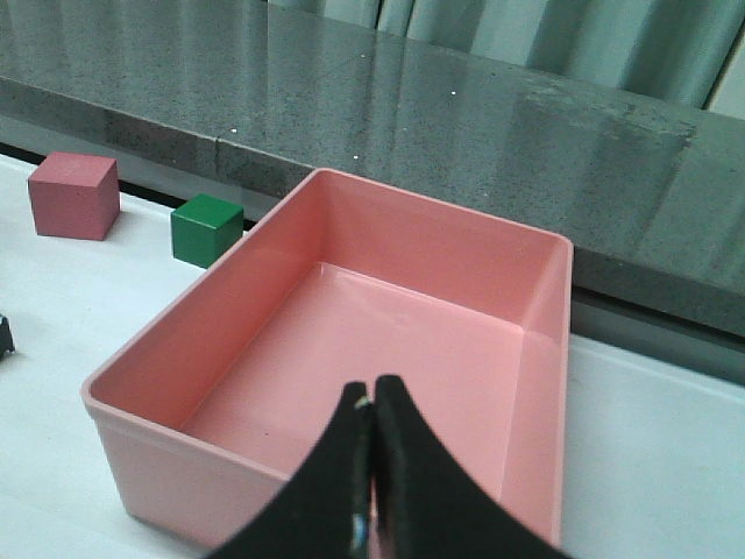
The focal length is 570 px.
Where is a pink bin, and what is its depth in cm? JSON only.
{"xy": [363, 280], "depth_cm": 56.4}
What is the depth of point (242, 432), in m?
0.391
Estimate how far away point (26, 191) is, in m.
0.606
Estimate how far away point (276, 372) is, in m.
0.442
